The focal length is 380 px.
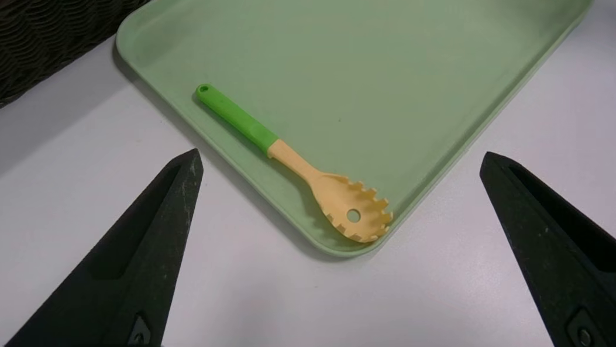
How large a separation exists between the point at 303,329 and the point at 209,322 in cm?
5.9

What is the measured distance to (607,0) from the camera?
367 millimetres

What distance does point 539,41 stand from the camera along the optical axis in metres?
0.340

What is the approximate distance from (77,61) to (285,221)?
21.6 centimetres

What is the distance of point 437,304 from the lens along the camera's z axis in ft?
0.812

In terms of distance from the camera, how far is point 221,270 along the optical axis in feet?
0.818

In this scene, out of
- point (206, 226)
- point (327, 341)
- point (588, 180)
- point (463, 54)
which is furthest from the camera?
point (463, 54)

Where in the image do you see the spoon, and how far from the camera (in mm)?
[297, 165], 265 mm

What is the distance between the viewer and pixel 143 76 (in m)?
0.292

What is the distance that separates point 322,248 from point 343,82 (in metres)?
0.139

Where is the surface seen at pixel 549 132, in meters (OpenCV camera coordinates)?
(0.198, -0.034, 0.304)

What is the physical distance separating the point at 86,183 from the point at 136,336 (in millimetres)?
230

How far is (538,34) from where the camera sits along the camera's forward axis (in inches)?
13.52

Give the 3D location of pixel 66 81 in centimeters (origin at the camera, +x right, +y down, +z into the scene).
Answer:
(-19.0, -7.3, 29.8)

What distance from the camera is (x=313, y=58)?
0.318m

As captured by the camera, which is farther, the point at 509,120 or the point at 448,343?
the point at 509,120

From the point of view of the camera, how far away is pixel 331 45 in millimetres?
324

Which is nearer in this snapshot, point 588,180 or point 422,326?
point 422,326
